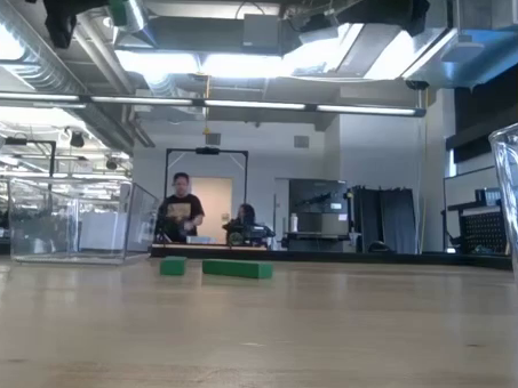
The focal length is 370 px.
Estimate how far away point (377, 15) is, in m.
0.407
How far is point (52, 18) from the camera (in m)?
0.442
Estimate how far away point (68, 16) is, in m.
0.423
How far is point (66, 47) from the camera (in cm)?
46.5
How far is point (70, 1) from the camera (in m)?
0.408
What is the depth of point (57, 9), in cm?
42.4
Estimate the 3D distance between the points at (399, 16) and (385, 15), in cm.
1.5
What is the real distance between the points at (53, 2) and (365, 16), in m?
0.346
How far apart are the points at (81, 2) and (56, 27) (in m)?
0.051
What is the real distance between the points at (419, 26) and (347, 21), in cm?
8.4
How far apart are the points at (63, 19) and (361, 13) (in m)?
0.355
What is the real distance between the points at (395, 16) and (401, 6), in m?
0.011
